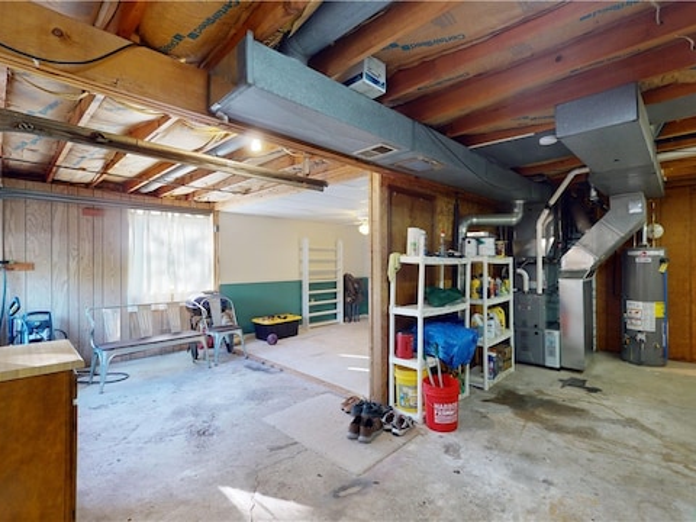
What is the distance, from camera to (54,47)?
142 cm

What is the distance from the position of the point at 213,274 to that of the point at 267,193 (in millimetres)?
1911

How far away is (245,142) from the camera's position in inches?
116

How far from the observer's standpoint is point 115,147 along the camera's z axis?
2540 millimetres

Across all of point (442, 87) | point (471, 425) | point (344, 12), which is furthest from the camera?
point (471, 425)

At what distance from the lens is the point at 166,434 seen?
9.25 feet

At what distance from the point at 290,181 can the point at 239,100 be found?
1986 millimetres

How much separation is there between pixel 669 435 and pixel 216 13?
3.94 m

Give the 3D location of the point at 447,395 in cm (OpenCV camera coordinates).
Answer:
(78, 103, 263)

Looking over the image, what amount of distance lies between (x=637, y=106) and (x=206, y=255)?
5536mm

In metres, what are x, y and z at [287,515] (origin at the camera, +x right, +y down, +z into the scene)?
(-0.31, 1.35, 1.88)

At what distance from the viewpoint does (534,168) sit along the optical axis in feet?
12.9

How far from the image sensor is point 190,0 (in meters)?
1.37

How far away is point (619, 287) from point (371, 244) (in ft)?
13.8

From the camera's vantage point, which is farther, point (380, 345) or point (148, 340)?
point (148, 340)

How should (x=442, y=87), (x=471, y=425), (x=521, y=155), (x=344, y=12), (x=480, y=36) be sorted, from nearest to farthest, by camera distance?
(x=344, y=12), (x=480, y=36), (x=442, y=87), (x=471, y=425), (x=521, y=155)

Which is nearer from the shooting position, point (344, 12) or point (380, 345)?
point (344, 12)

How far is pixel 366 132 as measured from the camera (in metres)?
2.08

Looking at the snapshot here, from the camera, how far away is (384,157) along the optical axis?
8.51ft

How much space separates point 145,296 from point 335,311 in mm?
3555

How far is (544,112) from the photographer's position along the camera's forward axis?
7.60 feet

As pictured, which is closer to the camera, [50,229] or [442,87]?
[442,87]

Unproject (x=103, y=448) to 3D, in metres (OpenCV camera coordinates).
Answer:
(-1.74, 1.35, 2.63)
